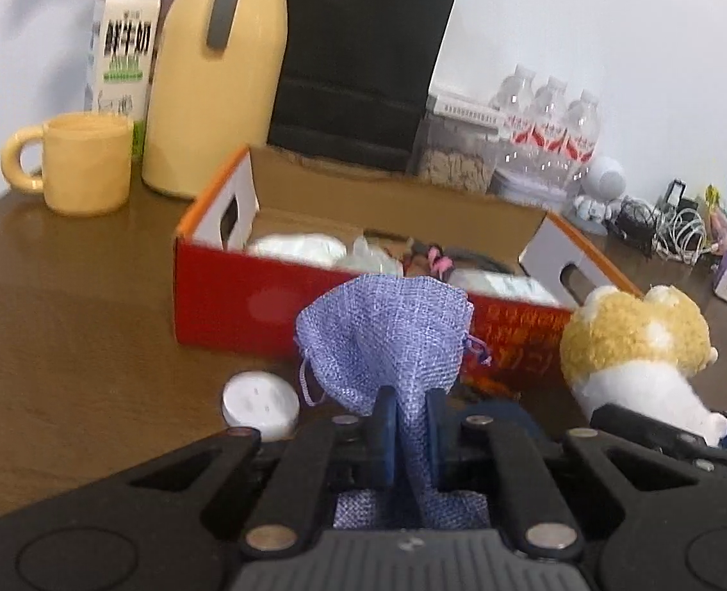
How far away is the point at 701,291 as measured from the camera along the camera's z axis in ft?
2.091

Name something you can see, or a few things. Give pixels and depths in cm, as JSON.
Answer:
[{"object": "purple cloth pouch", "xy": [391, 346], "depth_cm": 16.5}, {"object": "red open box", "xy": [288, 294], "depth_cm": 26.0}, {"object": "plush", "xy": [640, 353], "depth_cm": 20.2}, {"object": "white round cap", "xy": [261, 404], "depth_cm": 24.1}, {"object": "yellow mug", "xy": [77, 163], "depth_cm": 36.5}]

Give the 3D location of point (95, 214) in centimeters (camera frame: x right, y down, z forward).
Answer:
(-25.7, -7.4, 40.0)

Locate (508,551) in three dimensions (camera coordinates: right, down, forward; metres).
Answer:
(0.019, 0.035, 0.056)

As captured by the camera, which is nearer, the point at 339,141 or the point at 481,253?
the point at 481,253

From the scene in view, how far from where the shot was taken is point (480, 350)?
0.286 m

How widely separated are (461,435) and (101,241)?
0.362 metres

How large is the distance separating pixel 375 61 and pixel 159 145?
0.288m

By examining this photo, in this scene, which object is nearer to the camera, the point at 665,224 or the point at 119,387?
the point at 119,387

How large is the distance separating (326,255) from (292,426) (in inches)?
6.23

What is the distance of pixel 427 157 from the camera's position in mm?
619

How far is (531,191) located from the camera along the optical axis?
25.31 inches

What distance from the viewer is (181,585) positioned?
4.9 centimetres

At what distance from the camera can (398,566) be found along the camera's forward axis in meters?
0.055

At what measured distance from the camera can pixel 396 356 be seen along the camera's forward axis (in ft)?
0.530

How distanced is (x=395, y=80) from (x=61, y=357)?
501 mm

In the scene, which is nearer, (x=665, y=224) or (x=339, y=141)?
(x=339, y=141)

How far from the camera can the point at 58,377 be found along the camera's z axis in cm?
22.7
